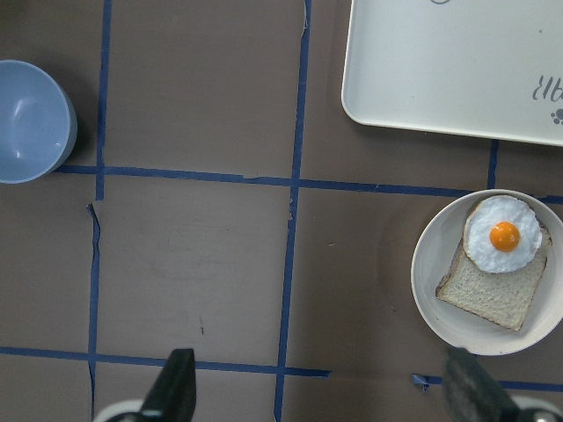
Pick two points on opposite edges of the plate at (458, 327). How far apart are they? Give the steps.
Physical span ~ 19.8 cm
Edges: (486, 190), (486, 354)
Apparent span = 354 - 190 = 164 px
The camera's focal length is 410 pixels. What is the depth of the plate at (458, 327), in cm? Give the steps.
Depth = focal length * physical span / apparent span = 410 * 19.8 / 164 = 49.5 cm
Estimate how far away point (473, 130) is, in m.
0.495
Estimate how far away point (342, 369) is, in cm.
51.7
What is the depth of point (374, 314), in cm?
51.2
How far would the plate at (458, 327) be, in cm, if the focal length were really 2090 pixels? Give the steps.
Depth = focal length * physical span / apparent span = 2090 * 19.8 / 164 = 252.3 cm
